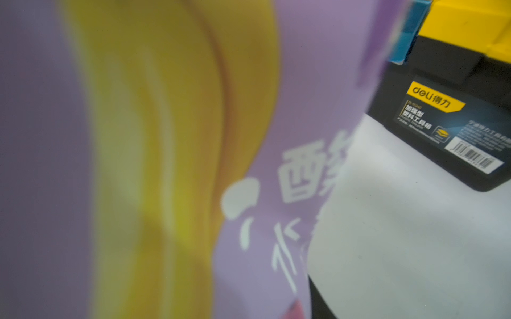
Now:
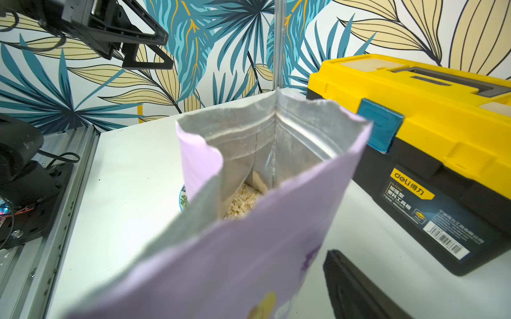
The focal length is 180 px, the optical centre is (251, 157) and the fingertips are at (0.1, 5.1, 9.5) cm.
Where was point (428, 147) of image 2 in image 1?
[465, 37]
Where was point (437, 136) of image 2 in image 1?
[481, 15]
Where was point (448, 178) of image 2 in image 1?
[487, 76]
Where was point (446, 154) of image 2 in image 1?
[492, 40]
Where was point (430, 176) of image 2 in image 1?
[463, 78]
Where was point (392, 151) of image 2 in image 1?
[412, 57]
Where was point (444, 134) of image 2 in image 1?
[493, 10]
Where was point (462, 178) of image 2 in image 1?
[510, 68]
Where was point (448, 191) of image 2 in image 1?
[484, 94]
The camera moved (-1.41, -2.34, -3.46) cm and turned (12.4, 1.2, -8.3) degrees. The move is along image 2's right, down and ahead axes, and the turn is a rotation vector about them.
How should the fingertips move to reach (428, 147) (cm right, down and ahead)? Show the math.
In image 1: (465, 37)
Lens distortion: small, but non-square pixels can throw off triangulation
Depth by eye ≈ 20.8 cm
Right of the camera ≈ 20.6 cm
Down from the camera ≈ -1.0 cm
From the fingertips = (right, down, depth) - fingertips = (20.6, -1.0, 20.8) - (0.1, 5.1, 9.5) = (20.5, -6.1, 11.3) cm
Between the fingers? no
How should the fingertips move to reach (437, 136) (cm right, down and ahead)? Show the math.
In image 1: (481, 15)
Lens distortion: small, but non-square pixels can throw off triangulation
Depth by eye ≈ 19.8 cm
Right of the camera ≈ 20.6 cm
Down from the camera ≈ -2.1 cm
From the fingertips = (right, down, depth) - fingertips = (20.6, -2.1, 19.8) - (0.1, 5.1, 9.5) = (20.5, -7.2, 10.3) cm
Between the fingers? no
